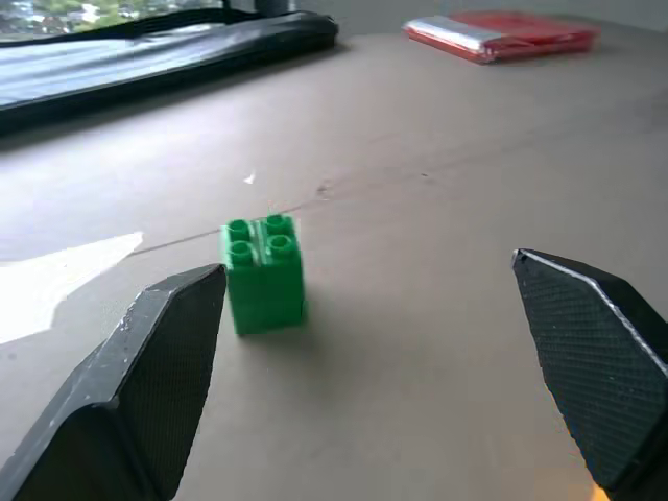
Question: Distance of the spot at pixel <365, 187> from the lens (mm)? Reply in plain English.
Answer: Around 300 mm.

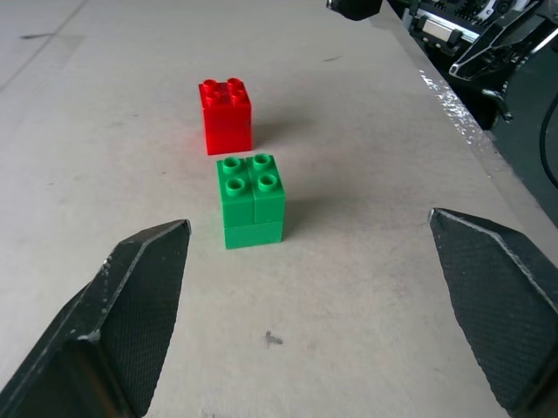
Question: Distance of the spot at pixel <427, 75> from the lens (mm)? Reply in plain English.
Answer: Around 336 mm.

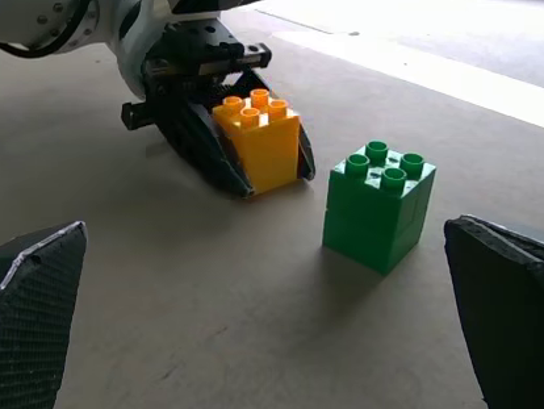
Question: Distance of the spot at pixel <88, 349> from the lens (mm)? Reply in plain English.
Answer: Around 181 mm.

